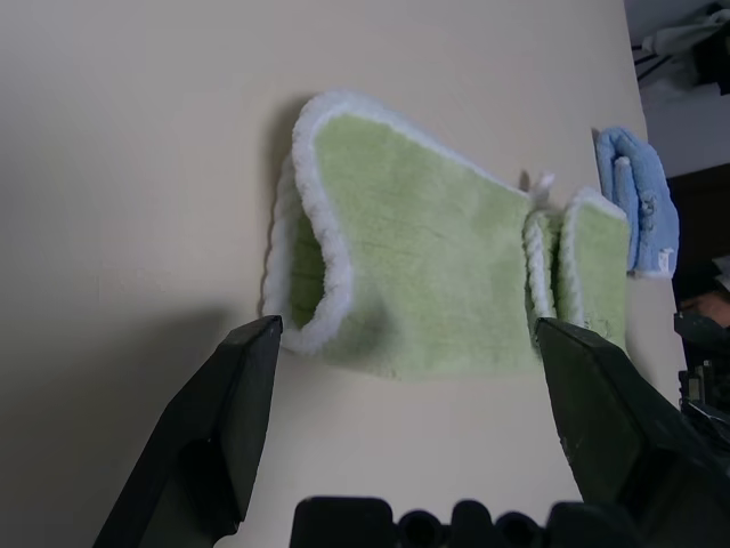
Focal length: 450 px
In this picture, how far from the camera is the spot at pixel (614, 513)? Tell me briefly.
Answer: Relative to the camera, the spot at pixel (614, 513) sits at a depth of 6.2 centimeters.
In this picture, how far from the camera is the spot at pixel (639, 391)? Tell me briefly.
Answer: Relative to the camera, the spot at pixel (639, 391) sits at a depth of 8.4 centimeters.
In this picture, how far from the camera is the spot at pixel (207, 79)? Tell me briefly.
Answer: Relative to the camera, the spot at pixel (207, 79) sits at a depth of 15.6 centimeters.
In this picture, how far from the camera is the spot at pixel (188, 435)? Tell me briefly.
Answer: Relative to the camera, the spot at pixel (188, 435) sits at a depth of 7.5 centimeters.
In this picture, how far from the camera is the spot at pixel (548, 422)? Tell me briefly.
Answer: Relative to the camera, the spot at pixel (548, 422) sits at a depth of 31.5 centimeters.
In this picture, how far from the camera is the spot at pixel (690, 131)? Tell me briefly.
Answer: Relative to the camera, the spot at pixel (690, 131) sits at a depth of 192.7 centimeters.
